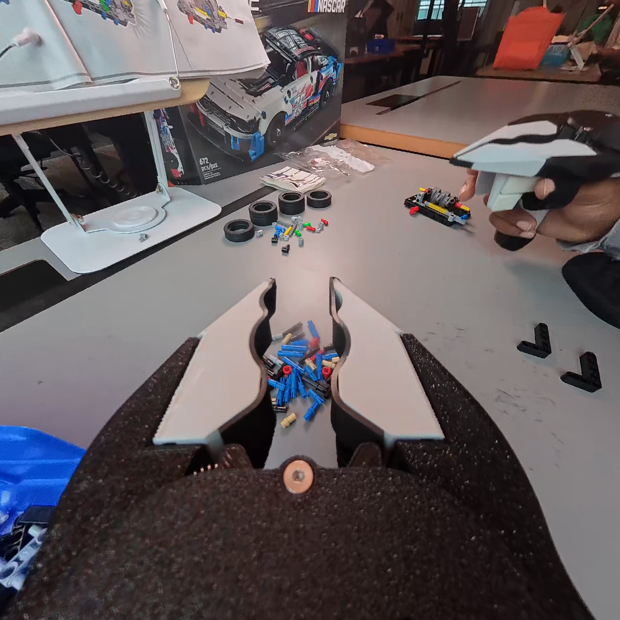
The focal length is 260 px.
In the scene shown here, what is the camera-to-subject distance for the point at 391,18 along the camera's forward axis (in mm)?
3556

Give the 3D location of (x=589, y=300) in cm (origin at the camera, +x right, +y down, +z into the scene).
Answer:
(29.6, -1.0, 27.5)

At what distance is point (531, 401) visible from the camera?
21.0cm

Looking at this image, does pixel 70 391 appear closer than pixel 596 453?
No

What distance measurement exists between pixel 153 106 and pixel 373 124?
0.552 metres

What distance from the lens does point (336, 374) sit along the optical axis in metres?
0.081

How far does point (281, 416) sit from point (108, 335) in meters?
0.196

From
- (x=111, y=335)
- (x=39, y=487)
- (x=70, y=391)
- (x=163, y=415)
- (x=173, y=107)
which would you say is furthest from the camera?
(x=173, y=107)

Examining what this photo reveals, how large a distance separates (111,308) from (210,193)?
0.977 ft

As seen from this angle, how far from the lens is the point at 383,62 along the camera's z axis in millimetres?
3064

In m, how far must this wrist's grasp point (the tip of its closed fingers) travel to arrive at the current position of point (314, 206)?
0.329

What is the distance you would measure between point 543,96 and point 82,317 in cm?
148.5

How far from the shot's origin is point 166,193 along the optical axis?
44.4cm

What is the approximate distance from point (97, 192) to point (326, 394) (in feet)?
8.632

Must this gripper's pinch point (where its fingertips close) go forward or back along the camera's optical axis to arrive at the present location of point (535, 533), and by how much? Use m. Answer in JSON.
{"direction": "back", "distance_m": 0.105}

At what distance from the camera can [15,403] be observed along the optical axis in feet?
0.696

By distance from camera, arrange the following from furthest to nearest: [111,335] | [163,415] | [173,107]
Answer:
[173,107] > [111,335] > [163,415]

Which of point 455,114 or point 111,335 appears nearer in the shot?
point 111,335

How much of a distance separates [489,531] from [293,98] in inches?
26.71

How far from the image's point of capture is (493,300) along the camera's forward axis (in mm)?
288

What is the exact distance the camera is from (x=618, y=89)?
3.401 feet

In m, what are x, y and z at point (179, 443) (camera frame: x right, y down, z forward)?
(-0.031, 0.032, 0.062)

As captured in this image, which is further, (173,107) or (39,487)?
(173,107)

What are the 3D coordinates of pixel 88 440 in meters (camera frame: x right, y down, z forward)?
(-0.165, 0.097, 0.193)

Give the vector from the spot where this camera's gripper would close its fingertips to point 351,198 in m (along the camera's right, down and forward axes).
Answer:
(0.075, -0.186, 0.314)

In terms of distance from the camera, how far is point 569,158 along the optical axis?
0.665 ft

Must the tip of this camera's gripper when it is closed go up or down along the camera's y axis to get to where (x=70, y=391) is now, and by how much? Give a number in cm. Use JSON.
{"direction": "down", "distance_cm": 8.3}
